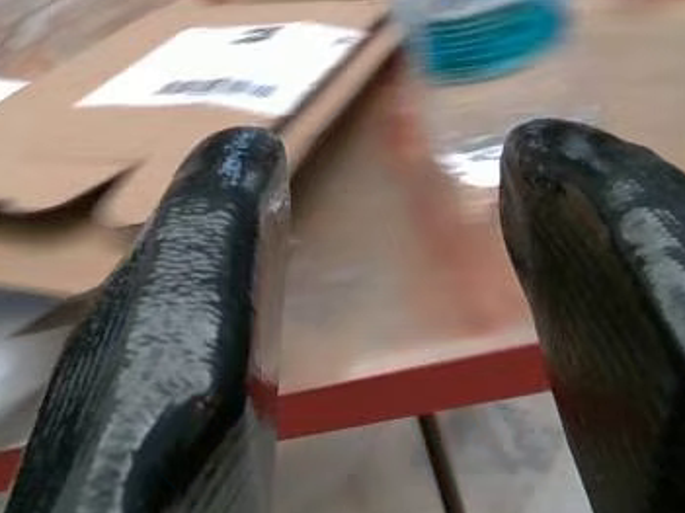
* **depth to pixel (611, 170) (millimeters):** 74
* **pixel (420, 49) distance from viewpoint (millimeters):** 230
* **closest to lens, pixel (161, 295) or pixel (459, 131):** pixel (161, 295)
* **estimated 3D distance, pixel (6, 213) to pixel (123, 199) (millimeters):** 55
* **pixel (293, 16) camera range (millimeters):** 381
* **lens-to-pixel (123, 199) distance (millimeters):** 233
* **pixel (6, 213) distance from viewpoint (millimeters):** 261
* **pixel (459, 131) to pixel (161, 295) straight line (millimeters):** 192
